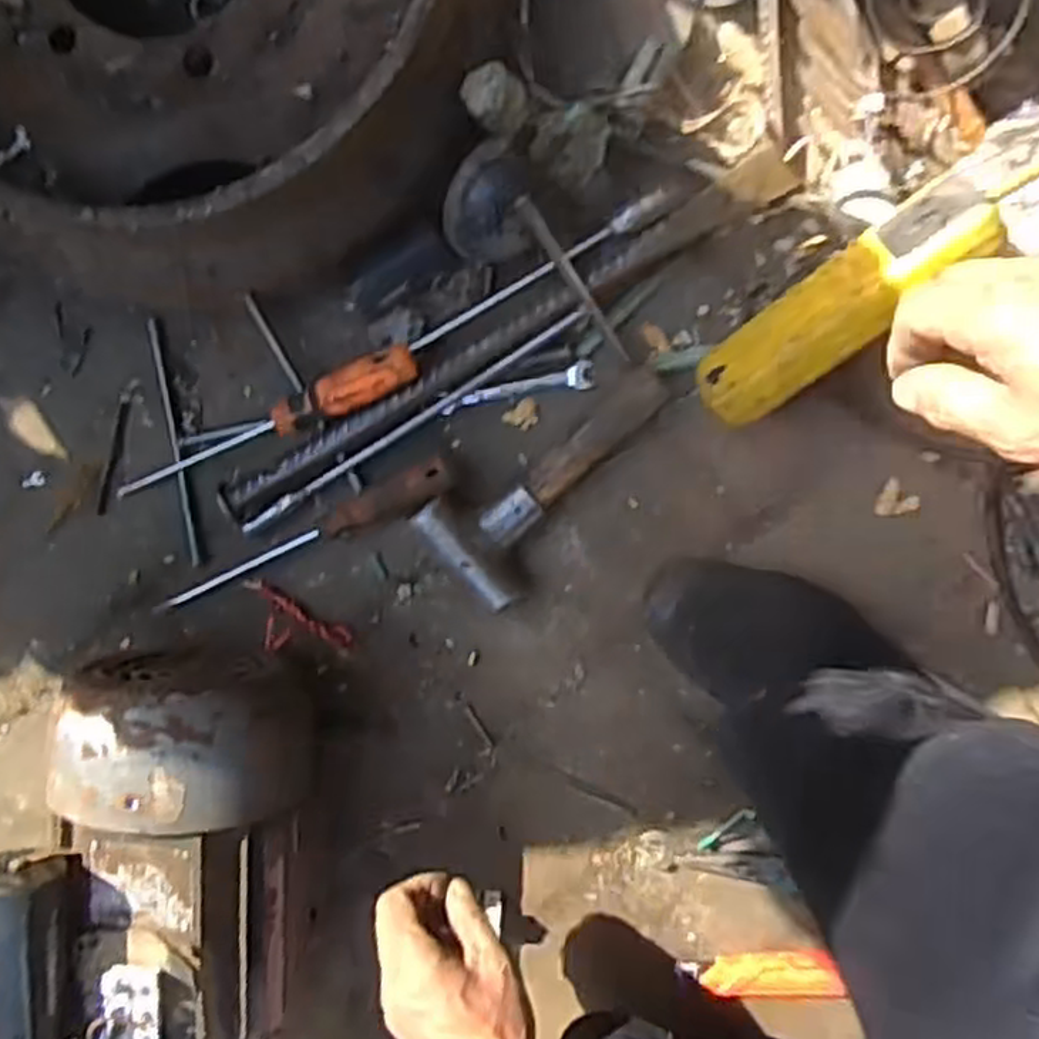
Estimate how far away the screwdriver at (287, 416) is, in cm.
70.9
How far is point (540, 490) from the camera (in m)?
0.670
